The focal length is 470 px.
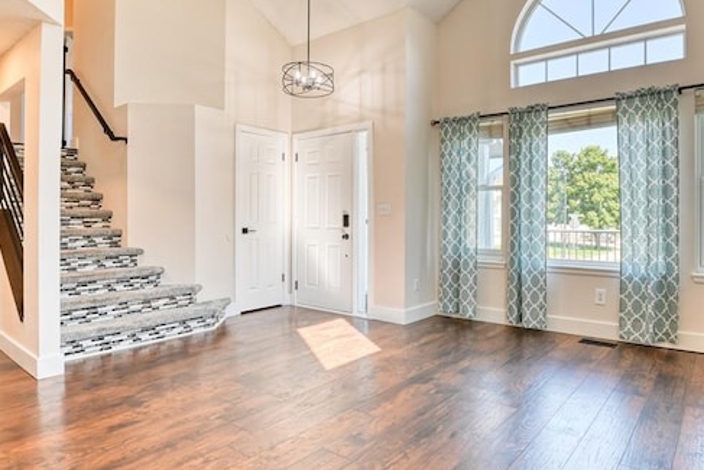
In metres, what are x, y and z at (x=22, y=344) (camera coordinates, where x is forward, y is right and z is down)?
(3.85, -2.50, 0.83)

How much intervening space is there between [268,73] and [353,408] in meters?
4.44

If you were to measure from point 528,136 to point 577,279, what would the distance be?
4.92 ft

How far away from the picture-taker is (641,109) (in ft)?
12.8

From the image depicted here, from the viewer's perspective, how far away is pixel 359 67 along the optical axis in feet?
17.5

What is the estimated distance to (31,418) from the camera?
9.39 feet

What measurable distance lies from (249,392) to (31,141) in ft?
7.89

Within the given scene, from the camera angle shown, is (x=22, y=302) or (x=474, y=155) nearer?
(x=22, y=302)

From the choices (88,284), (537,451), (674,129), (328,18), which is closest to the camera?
(537,451)

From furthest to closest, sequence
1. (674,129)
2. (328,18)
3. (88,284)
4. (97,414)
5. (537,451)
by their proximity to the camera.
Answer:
(328,18)
(88,284)
(674,129)
(97,414)
(537,451)

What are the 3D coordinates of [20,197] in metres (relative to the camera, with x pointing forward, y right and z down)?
(4.00, -2.63, -0.31)

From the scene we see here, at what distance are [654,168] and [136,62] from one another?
5.28m

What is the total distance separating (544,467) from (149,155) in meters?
4.68

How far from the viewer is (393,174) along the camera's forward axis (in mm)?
5074

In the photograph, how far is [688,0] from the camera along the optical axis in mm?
3726

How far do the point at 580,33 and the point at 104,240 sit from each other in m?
5.26

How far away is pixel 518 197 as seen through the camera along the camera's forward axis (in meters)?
4.65

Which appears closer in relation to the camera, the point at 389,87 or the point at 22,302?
the point at 22,302

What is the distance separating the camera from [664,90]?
12.4 feet

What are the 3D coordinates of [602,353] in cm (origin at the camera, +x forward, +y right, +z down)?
(379, 210, 99)

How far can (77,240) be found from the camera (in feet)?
16.1

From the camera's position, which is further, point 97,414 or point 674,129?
point 674,129

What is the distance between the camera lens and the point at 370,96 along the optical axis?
5242 mm
